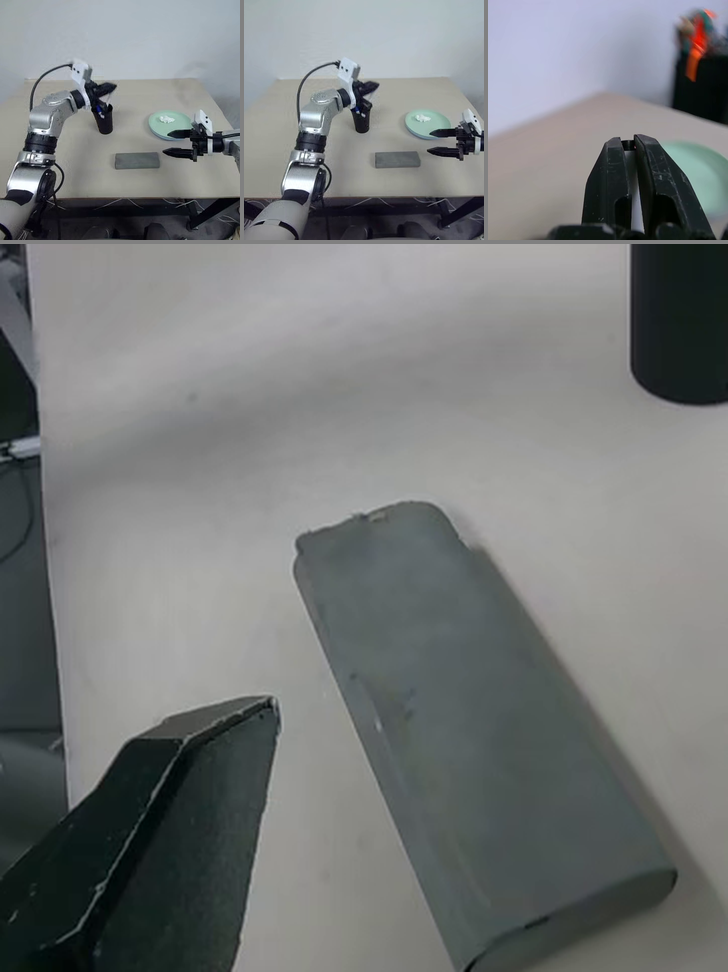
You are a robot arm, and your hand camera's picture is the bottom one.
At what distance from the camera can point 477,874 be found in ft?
0.60

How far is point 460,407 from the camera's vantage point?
349 millimetres

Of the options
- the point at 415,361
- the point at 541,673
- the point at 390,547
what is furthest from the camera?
the point at 415,361

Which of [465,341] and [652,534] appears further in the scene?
[465,341]

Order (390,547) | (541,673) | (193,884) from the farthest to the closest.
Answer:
(390,547), (541,673), (193,884)

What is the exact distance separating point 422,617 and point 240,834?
15.5 centimetres

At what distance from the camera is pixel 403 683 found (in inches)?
8.92

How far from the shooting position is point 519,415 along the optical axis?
33.9cm

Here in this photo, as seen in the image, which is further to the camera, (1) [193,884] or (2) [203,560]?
(2) [203,560]

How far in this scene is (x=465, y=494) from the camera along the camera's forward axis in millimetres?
314

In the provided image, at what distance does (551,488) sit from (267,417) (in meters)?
0.14

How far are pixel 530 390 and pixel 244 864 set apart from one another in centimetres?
29.9

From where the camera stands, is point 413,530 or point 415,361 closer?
point 413,530

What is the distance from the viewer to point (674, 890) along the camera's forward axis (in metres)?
0.20

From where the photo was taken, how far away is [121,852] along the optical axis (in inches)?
2.62

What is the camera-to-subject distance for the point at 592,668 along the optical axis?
25.0 centimetres

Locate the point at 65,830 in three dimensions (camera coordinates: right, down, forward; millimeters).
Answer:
(-25, 19, 70)

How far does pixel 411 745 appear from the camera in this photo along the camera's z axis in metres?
0.21

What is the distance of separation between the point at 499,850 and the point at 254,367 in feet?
0.96

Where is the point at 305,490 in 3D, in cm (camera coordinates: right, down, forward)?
(-2.4, -4.9, 33.6)

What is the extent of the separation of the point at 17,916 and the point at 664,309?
30.6 centimetres

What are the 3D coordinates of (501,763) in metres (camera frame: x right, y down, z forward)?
(0.036, 0.040, 0.202)

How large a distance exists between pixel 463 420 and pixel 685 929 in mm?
226
